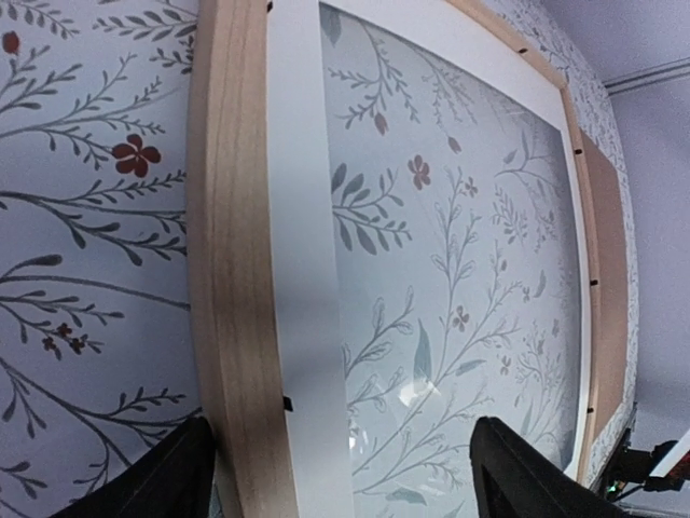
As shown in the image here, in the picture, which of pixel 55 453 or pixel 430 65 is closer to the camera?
pixel 55 453

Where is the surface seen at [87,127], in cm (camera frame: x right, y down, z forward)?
(-7.8, -3.9, 9.0)

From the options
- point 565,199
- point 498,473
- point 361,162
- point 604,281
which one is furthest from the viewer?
point 604,281

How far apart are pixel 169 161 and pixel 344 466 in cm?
13.2

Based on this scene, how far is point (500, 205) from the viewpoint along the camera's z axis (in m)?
0.220

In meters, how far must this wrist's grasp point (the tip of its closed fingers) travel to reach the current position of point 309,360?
0.038

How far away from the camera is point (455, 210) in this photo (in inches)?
7.44

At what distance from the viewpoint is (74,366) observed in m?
0.083

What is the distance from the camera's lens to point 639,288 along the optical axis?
601mm

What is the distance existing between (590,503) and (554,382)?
0.853ft

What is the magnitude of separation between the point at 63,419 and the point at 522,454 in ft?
0.403

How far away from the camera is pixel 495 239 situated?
212 mm

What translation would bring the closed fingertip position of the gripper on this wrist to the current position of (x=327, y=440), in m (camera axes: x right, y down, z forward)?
(-0.006, 0.020, 0.035)

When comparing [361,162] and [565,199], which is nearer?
[361,162]

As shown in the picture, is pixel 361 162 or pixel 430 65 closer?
pixel 361 162

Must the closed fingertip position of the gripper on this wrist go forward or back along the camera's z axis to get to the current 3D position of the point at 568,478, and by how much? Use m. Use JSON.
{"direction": "back", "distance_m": 0.037}

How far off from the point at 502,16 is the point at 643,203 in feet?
1.946

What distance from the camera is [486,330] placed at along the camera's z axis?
20.0 cm

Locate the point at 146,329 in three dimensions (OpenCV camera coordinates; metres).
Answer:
(-0.058, 0.023, 0.098)

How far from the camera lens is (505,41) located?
0.779ft

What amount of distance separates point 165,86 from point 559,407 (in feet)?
1.174

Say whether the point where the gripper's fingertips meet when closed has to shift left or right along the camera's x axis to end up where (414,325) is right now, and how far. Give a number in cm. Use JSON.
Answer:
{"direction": "right", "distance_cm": 3.3}

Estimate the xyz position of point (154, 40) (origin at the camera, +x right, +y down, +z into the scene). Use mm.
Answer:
(-65, -75, 102)

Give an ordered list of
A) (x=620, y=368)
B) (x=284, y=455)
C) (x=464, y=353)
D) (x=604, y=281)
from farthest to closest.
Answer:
(x=620, y=368), (x=604, y=281), (x=464, y=353), (x=284, y=455)

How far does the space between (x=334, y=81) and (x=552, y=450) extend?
0.337m

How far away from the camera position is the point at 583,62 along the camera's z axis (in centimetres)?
49.5

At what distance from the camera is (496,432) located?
0.080 meters
